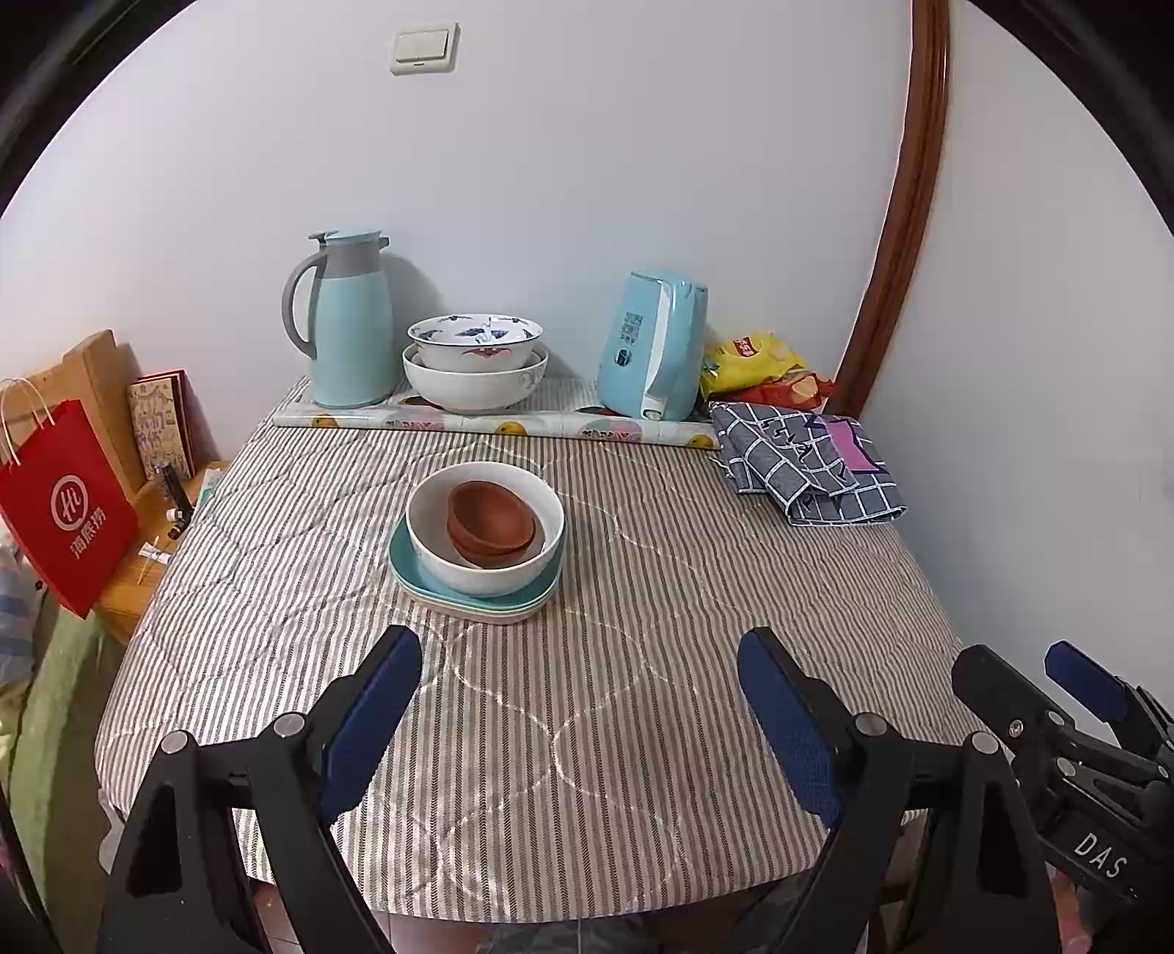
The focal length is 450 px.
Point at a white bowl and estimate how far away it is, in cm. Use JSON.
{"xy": [438, 555], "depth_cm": 32.6}
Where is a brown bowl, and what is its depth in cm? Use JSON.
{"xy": [486, 521], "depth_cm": 37.0}
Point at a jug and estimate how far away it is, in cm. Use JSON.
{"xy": [348, 329], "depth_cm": 49.4}
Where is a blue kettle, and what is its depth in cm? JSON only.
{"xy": [650, 369], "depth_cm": 55.6}
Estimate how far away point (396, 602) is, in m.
0.35
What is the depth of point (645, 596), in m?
0.40
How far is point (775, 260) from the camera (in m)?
0.61
